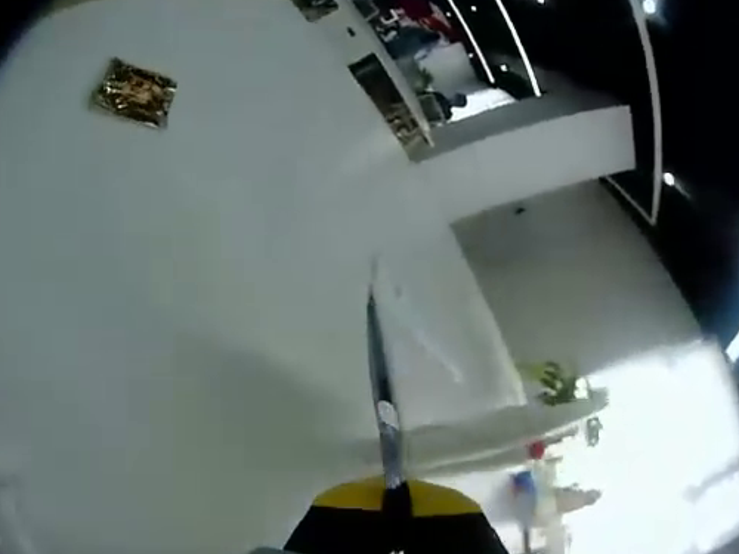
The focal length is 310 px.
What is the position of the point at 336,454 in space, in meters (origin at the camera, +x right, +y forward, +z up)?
(-0.025, 0.187, -0.118)

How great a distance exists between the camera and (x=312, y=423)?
0.601 feet

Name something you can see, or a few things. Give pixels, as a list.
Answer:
- thin flat sachet (382, 387)

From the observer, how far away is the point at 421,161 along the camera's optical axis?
2.365 metres

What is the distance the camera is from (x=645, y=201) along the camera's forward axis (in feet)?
7.102

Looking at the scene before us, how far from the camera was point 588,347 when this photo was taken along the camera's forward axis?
2.017 meters

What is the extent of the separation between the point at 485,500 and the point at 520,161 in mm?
2480

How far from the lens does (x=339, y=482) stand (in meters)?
0.176

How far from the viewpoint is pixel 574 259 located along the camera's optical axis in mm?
2518

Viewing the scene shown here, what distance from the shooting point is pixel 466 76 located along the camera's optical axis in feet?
16.151

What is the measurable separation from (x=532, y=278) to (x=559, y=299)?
34.0cm

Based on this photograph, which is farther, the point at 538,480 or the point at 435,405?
the point at 538,480

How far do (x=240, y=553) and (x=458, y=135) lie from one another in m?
2.747

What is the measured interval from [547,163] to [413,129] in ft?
3.714

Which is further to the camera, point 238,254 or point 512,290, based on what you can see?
point 512,290

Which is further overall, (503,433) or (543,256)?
(543,256)

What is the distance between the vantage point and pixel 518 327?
2467 millimetres

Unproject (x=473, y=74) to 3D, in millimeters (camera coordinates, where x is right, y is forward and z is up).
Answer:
(1823, 4913, 4048)
